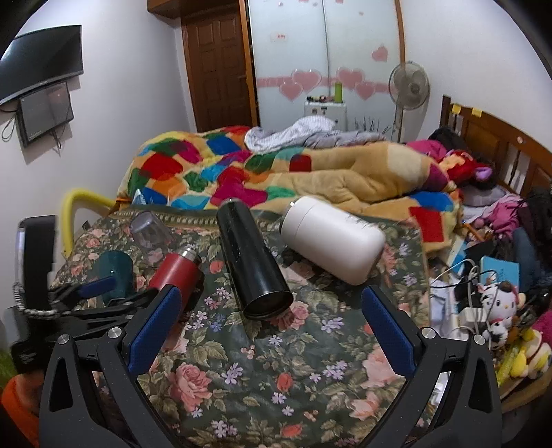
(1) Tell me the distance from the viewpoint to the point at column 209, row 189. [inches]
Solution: 29.0
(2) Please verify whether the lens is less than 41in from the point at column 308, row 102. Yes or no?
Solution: No
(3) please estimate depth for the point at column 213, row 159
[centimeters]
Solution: 88.1
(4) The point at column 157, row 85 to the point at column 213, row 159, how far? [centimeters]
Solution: 172.0
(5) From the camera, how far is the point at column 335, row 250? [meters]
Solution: 0.245
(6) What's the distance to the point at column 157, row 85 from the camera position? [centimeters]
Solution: 165.9
